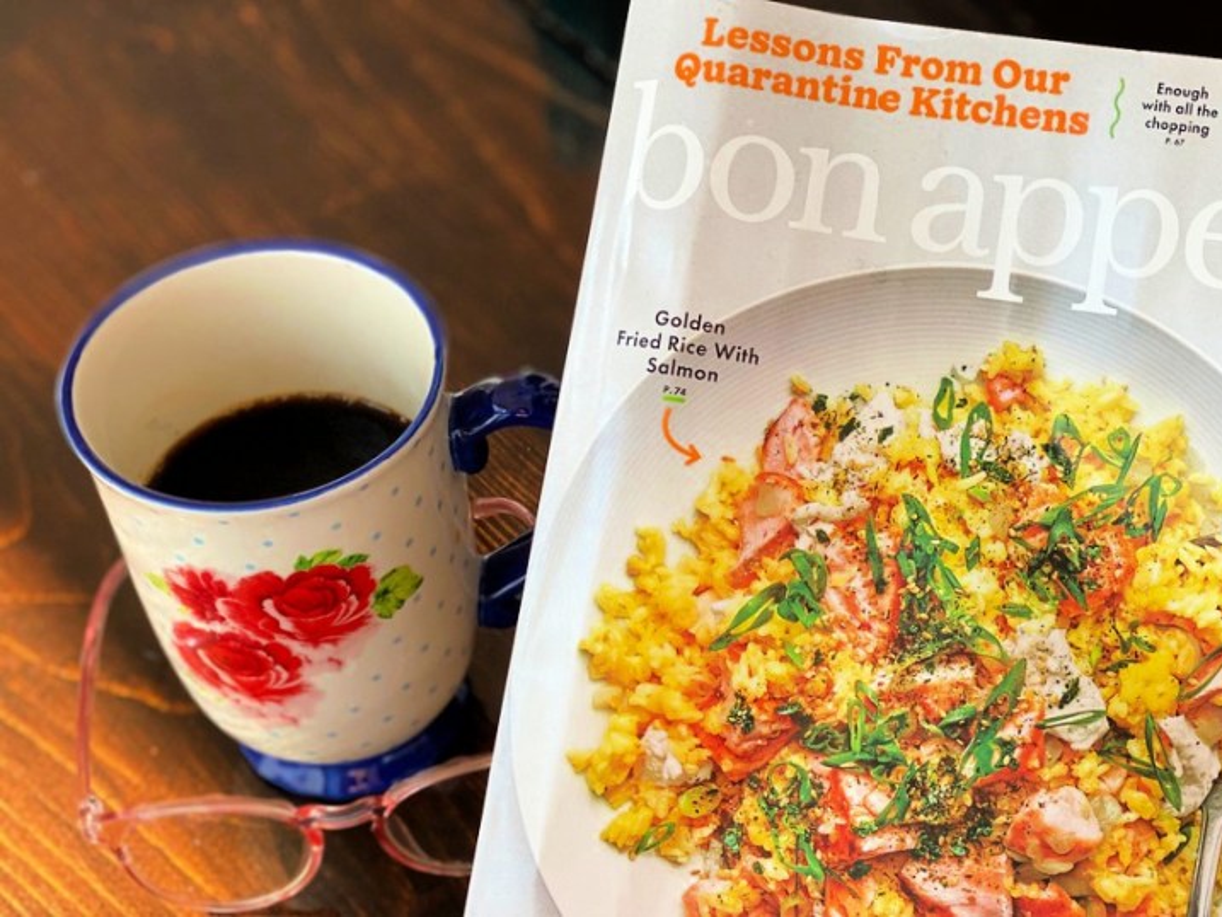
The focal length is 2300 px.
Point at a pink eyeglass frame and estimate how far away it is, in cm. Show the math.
Location: (251, 805)
Edge pixels: (80, 771), (486, 767)
Apparent size = √((486 - 80)² + (771 - 767)²) = 406 px
Actual size ≈ 10.0 cm
Depth = focal length · actual size / apparent size = 2300 · 10.0 / 406 = 56.7 cm
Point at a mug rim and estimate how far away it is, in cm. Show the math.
Location: (215, 256)
Edge pixels: (58, 403), (442, 326)
Apparent size = √((442 - 58)² + (403 - 326)²) = 392 px
Actual size ≈ 9.1 cm
Depth = focal length · actual size / apparent size = 2300 · 9.1 / 392 = 53.4 cm
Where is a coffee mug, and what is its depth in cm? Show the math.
Location: (319, 556)
Edge pixels: (215, 247), (392, 776)
Apparent size = √((392 - 215)² + (776 - 247)²) = 558 px
Actual size ≈ 13.0 cm
Depth = focal length · actual size / apparent size = 2300 · 13.0 / 558 = 53.6 cm
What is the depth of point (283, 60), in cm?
71.6
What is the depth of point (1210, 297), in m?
0.50
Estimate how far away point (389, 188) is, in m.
0.69
